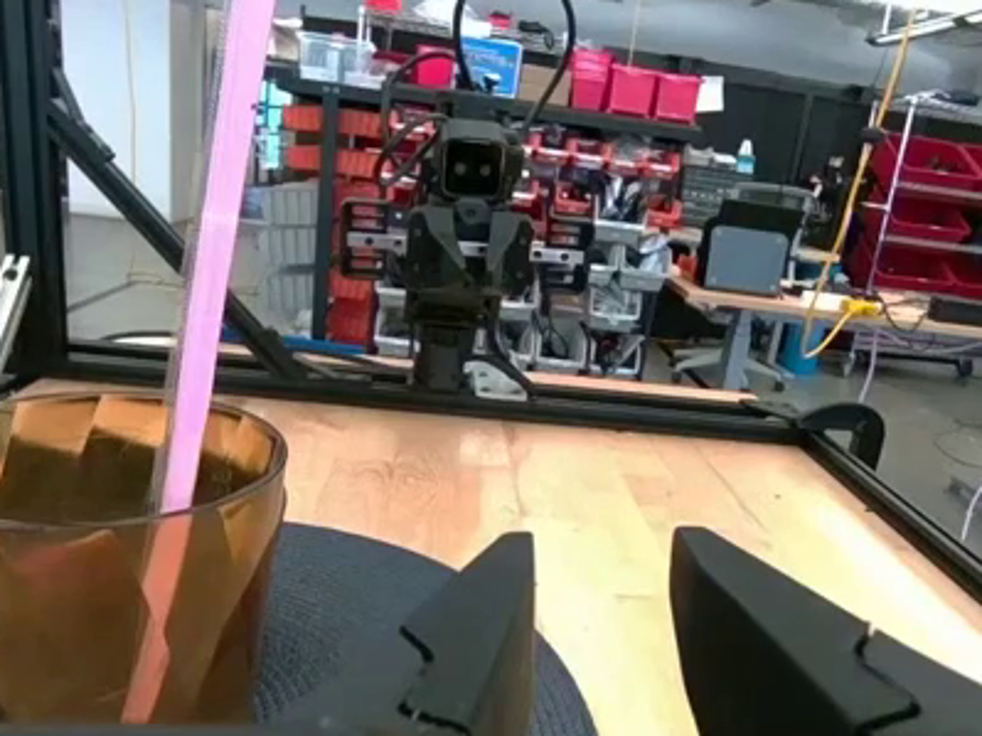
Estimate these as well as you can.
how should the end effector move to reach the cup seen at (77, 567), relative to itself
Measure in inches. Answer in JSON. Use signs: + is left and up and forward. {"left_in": 4.2, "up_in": -1.3, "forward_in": 2.1}
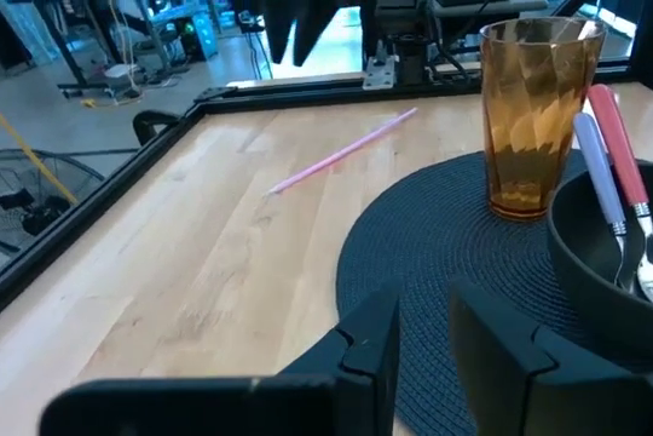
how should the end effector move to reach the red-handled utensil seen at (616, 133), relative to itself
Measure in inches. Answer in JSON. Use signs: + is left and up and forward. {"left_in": -6.2, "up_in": 0.8, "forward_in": 7.5}
